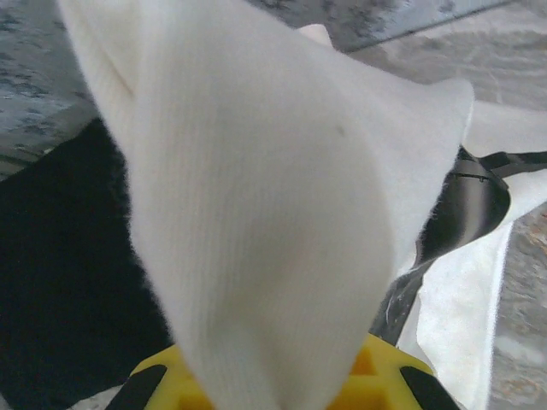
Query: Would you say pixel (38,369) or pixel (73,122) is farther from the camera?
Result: Pixel (73,122).
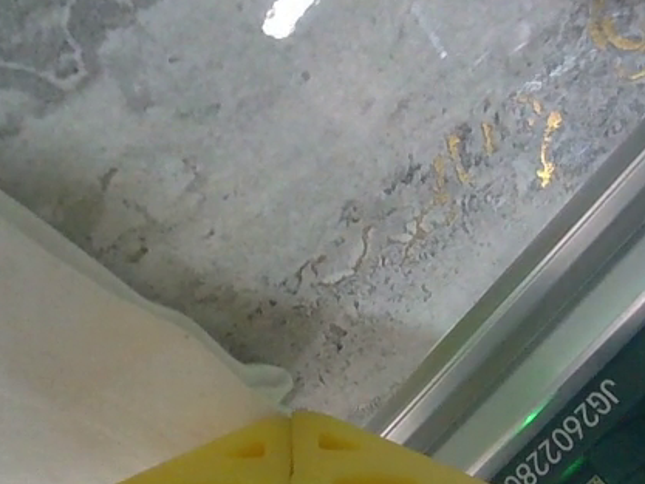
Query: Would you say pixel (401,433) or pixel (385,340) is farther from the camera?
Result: Pixel (401,433).
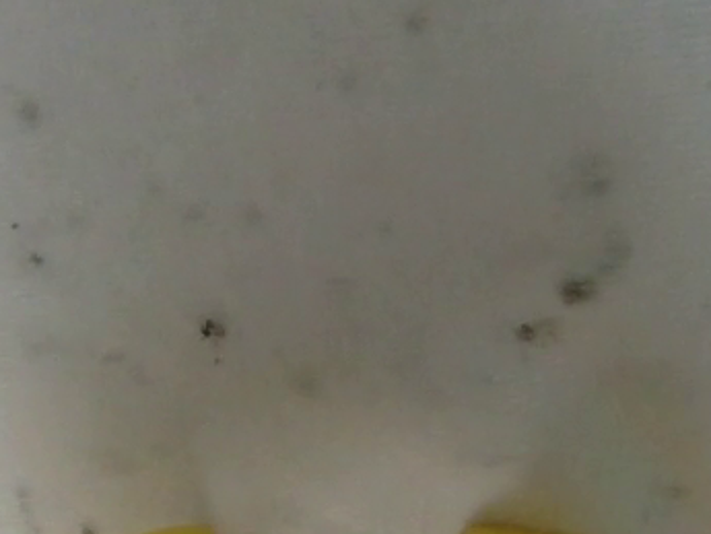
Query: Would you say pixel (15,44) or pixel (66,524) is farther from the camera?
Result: Pixel (66,524).
